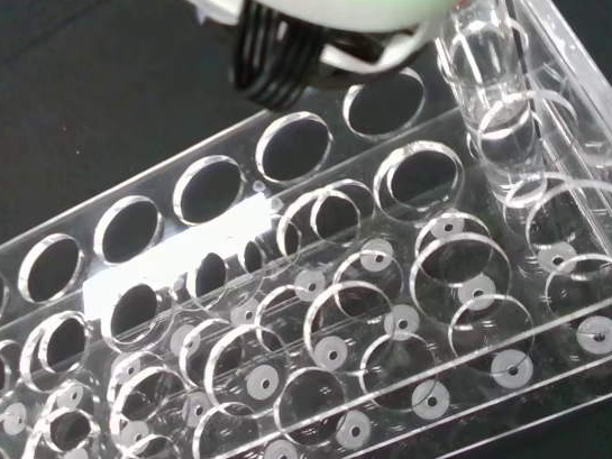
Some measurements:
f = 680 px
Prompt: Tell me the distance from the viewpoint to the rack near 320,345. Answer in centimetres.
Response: 21.9 cm.

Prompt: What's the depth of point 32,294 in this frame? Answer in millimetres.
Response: 281 mm.

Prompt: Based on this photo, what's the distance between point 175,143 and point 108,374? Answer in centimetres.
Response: 9.8 cm.

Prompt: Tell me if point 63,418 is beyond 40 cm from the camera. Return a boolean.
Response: False

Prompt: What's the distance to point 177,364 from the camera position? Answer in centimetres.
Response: 23.7 cm.

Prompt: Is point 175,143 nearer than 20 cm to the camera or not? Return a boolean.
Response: False

